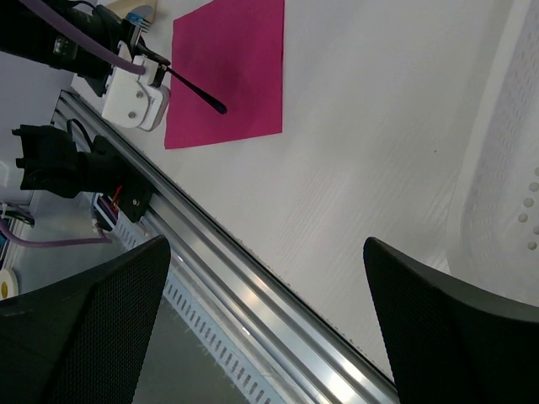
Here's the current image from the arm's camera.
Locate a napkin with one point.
column 236, row 67
